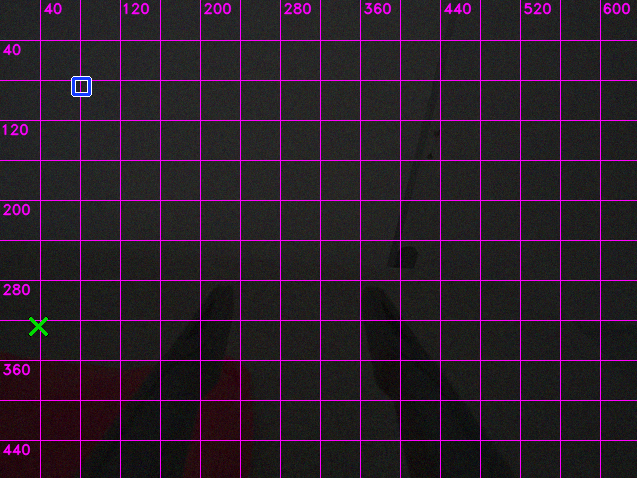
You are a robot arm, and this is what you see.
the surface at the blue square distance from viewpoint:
0.449 m
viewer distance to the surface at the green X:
0.256 m
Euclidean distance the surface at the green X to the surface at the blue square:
0.375 m
